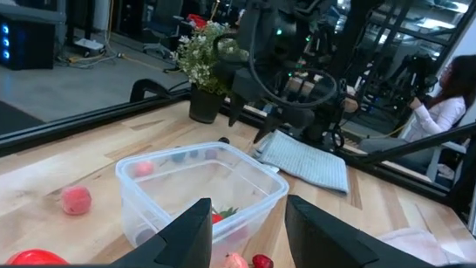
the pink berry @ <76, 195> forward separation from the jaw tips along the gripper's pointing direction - 174 mm
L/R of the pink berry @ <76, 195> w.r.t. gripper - left
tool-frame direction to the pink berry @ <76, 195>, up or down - down
